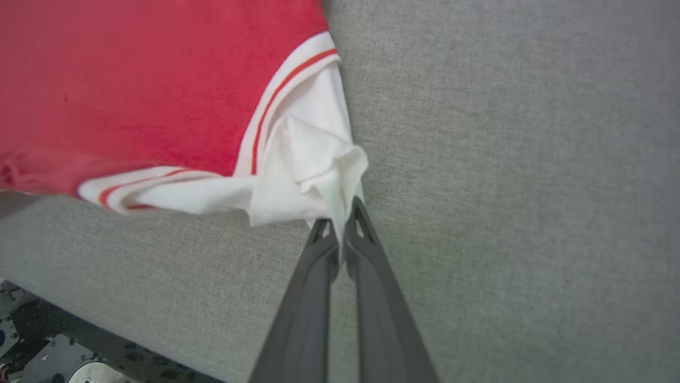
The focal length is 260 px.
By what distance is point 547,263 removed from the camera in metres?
0.132

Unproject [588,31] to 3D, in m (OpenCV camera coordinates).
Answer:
(0.153, -0.096, 0.149)

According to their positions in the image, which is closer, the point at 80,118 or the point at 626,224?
the point at 626,224

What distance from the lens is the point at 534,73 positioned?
0.144 metres

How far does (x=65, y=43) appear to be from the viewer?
16.1 cm

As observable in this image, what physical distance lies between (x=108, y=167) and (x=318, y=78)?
13.8cm

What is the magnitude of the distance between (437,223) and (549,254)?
61mm

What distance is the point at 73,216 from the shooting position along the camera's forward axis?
15.8 centimetres

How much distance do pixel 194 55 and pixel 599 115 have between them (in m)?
0.238

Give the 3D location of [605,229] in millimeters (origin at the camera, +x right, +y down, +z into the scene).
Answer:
(141, 21, 130)

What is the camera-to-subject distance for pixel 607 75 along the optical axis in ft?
0.464

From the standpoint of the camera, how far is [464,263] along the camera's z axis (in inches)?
5.37

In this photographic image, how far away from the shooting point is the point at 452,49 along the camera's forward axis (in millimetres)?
149

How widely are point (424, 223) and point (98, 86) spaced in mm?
216

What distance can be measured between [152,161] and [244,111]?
0.063 m

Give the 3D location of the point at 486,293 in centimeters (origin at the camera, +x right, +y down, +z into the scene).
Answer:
(7.7, 5.4, 13.2)

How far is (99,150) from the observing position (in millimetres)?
155

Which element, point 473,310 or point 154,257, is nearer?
point 473,310

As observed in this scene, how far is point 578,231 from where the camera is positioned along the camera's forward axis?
0.439ft

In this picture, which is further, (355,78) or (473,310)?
(355,78)

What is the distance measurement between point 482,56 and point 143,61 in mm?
205
